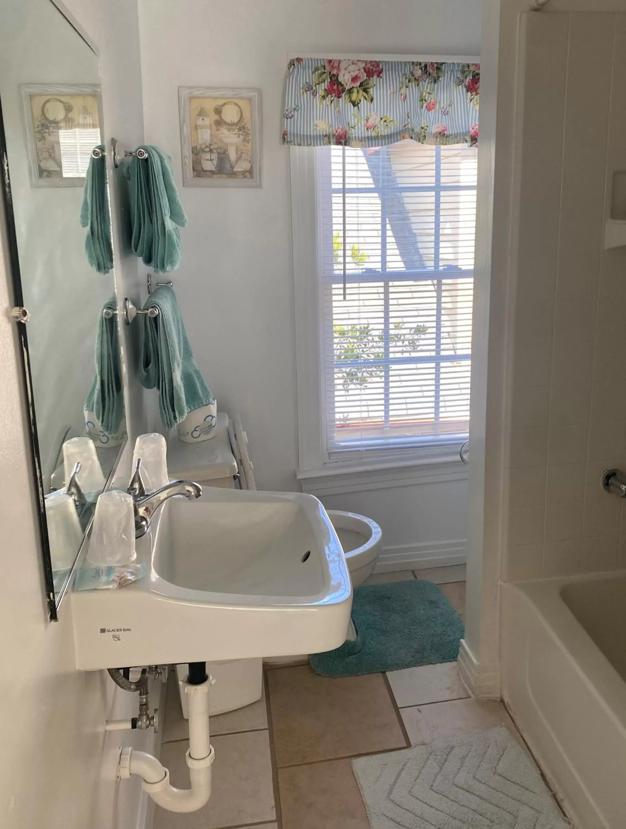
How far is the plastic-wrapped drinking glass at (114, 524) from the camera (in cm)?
119.8
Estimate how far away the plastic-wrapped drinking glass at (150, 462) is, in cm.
147.5
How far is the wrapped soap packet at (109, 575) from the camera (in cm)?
118.2
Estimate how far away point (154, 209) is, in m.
2.021
